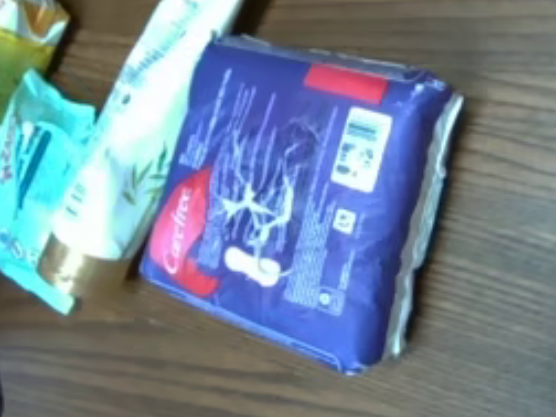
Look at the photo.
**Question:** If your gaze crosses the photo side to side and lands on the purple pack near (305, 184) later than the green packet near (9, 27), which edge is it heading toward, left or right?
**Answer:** Right

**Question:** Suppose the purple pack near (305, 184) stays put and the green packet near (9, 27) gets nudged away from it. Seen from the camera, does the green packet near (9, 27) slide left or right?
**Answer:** Left

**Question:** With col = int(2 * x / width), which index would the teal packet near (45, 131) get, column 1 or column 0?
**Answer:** Column 0

